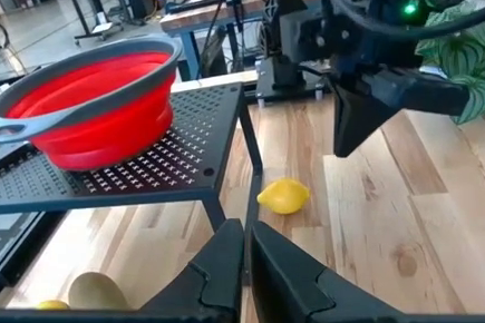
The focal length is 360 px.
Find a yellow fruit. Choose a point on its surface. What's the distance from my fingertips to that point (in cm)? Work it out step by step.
Where the fingertips would meet: pixel (246, 242), depth ≈ 11.0 cm
Yellow fruit: pixel (283, 197), depth ≈ 47.1 cm
Forward = object depth - fingertip depth = 47.1 - 11.0 = 36.1 cm
Right of the fingertips ≈ 8.2 cm
Down from the fingertips ≈ 0.5 cm
Total distance = √(forward² + right² + down²) = √(36.1² + 8.2² + 0.5²) = 37.0 cm
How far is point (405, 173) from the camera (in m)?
0.508
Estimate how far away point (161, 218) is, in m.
0.542
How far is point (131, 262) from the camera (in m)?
0.482
